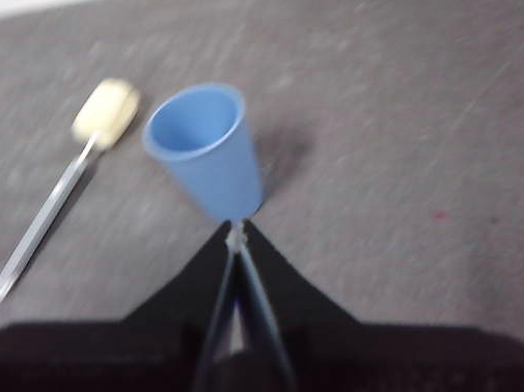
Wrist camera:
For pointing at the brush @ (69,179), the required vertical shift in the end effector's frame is down.
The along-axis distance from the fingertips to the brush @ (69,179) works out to 33 cm.
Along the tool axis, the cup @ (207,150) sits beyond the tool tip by 19 cm.
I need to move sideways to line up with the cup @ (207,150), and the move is 2 cm to the left.
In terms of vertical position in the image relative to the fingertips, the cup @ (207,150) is further up.
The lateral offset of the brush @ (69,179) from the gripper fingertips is 18 cm to the left.
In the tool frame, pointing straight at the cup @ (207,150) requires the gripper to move down.
